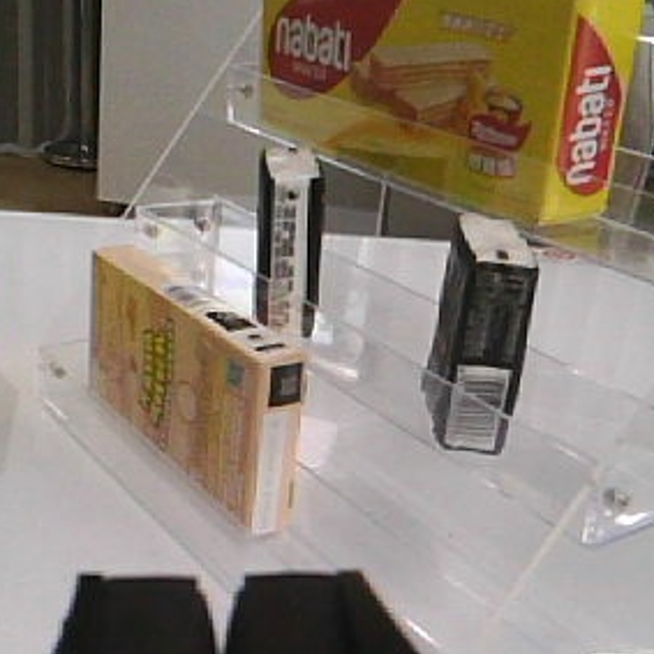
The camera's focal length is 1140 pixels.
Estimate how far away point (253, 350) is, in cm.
45.9
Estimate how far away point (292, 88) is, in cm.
55.3
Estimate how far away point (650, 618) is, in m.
0.459
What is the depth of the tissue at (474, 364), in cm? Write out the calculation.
True size: about 8.3 cm
Endpoints: (458, 449), (503, 222)
Apparent size = sqrt((503 - 458)^2 + (449 - 222)^2) = 231 px
Distance = focal length * true size / apparent size = 1140 * 8.3 / 231 = 41.0 cm
